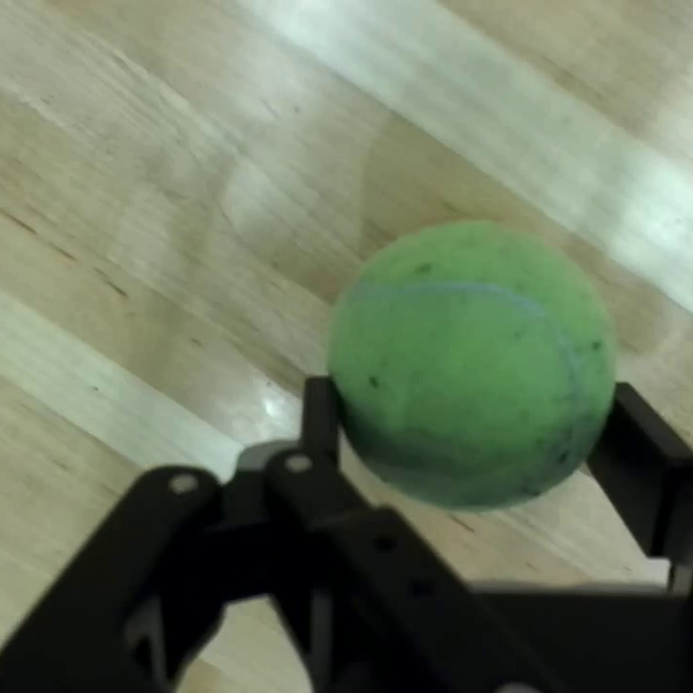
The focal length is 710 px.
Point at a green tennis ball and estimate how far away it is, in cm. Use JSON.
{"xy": [470, 362], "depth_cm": 13.5}
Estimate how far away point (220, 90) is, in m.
0.185
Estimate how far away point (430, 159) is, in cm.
18.2
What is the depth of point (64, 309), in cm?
21.1
